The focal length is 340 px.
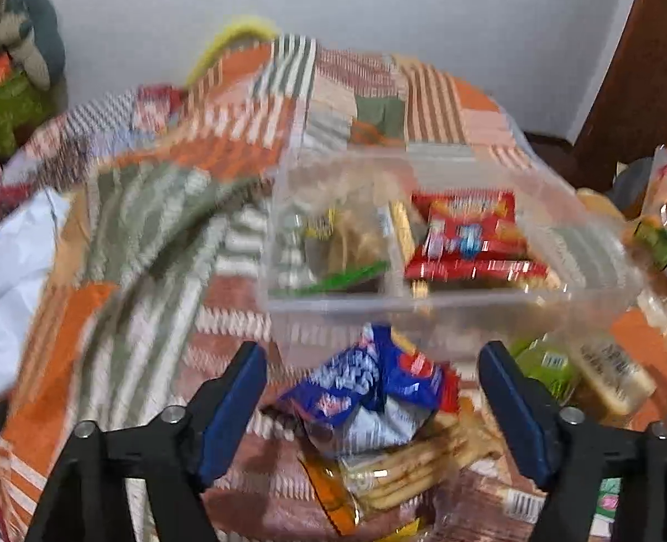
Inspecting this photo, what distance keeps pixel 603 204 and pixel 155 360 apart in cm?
53.5

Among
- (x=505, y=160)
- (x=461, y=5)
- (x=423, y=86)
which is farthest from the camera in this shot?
(x=461, y=5)

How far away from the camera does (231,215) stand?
0.919ft

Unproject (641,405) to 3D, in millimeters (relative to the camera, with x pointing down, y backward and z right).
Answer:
(93, -140, 197)

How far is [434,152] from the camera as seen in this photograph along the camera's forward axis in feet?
1.76

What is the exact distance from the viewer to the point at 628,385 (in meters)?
0.15

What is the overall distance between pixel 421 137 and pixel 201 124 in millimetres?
381

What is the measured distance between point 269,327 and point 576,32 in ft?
7.43

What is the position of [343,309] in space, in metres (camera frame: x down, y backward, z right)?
(0.018, -0.160, 0.005)

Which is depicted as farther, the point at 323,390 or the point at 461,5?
the point at 461,5

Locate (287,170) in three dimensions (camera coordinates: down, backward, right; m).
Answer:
(-0.073, -0.240, -0.034)

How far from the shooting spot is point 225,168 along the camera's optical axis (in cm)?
30.9

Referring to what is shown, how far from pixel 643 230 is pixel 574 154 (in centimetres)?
240.9

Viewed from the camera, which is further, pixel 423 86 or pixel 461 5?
pixel 461 5

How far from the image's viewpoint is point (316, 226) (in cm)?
23.2

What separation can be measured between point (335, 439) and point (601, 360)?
18.1 cm

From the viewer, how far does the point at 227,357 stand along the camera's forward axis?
21.2 centimetres

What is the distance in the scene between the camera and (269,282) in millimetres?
166

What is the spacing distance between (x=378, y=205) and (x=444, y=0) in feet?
5.04

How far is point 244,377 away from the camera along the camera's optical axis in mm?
92

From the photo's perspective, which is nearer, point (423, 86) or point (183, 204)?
point (183, 204)

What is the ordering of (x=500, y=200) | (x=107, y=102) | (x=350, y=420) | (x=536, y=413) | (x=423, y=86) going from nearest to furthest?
(x=536, y=413) → (x=350, y=420) → (x=500, y=200) → (x=423, y=86) → (x=107, y=102)

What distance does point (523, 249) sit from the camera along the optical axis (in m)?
0.19
